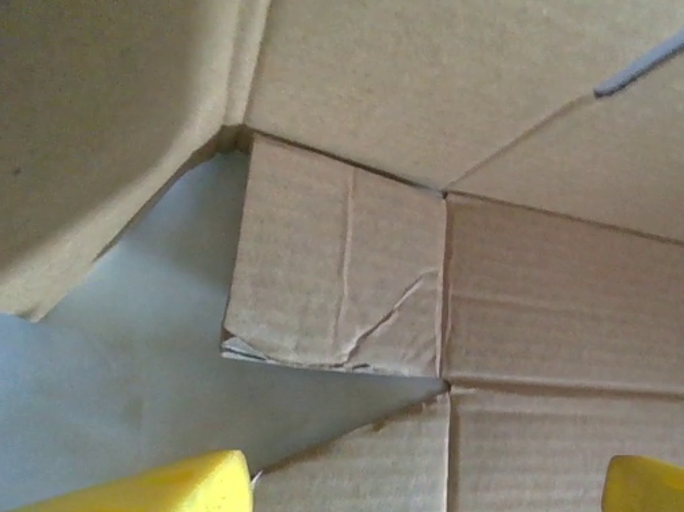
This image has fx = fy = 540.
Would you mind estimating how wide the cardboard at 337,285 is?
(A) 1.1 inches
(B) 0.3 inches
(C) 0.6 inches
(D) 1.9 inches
D

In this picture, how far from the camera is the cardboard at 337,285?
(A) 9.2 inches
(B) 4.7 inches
B

